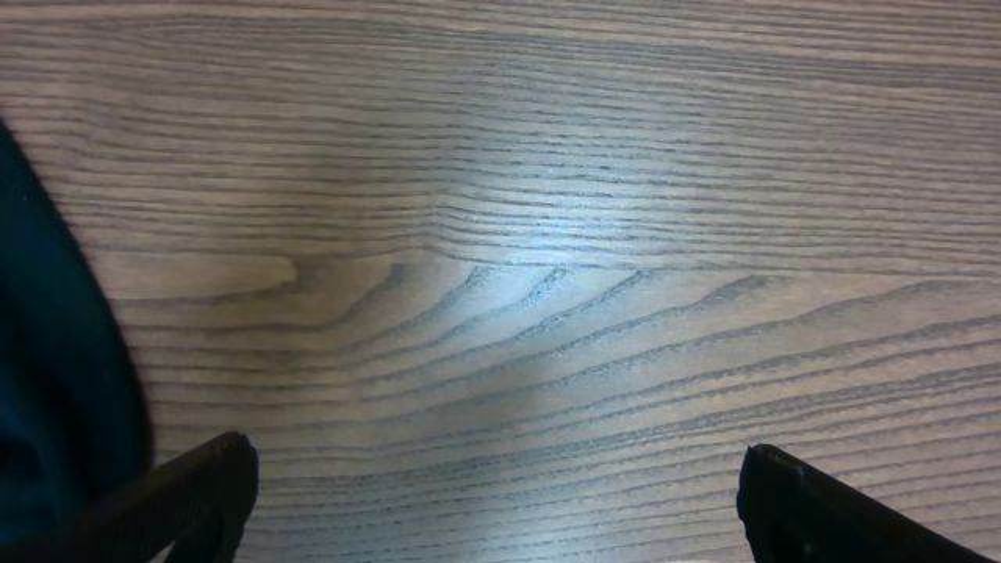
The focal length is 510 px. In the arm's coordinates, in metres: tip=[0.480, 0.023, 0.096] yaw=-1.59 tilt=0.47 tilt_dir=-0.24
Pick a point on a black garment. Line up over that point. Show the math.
Black garment: pixel (74, 424)
Where the gripper would land: (469, 371)
Offset right in the image: about -0.127 m
Offset up in the image: about -0.012 m
Image right, in the arm's axes = (cos(yaw), sin(yaw)) = (cos(-1.59), sin(-1.59)) = (-0.019, -1.000)
Image up, in the arm's axes = (-sin(yaw), cos(yaw)) = (1.000, -0.019)
Move = offset right * image right + offset up * image up = -0.127 * (-0.019, -1.000) + (-0.012) * (1.000, -0.019) = (-0.010, 0.127) m
Goal = tip + move = (0.480, 0.023) + (-0.010, 0.127) = (0.470, 0.150) m
Length of the move = sqrt((-0.010)^2 + 0.127^2) = 0.127 m
Lined up before the move (within 0.02 m)? 0.127 >= 0.02, so no
